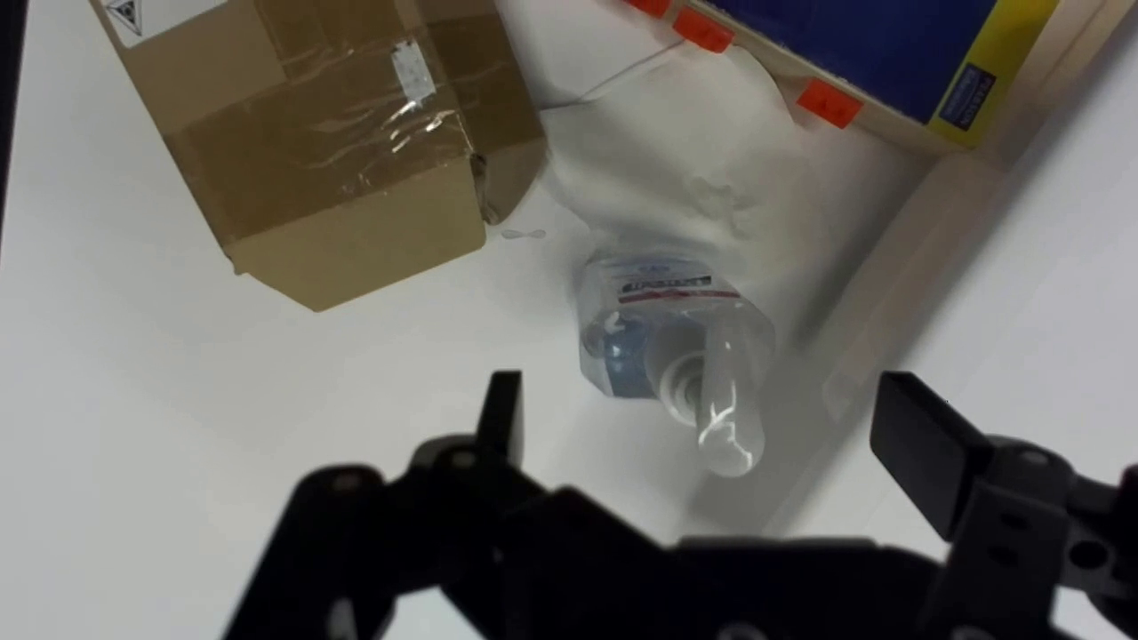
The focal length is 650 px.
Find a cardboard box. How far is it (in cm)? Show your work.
Pixel: (341, 108)
Edges: (179, 166), (506, 37)
Size in pixels = √((506 − 179)² + (166 − 37)²) = 352 px
Real size ≈ 14.4 cm
Depth = focal length × real size / size in pixels = 650 × 14.4 / 352 = 26.6 cm
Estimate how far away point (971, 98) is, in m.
0.283
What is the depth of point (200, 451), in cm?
35.6
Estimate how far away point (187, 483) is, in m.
0.360
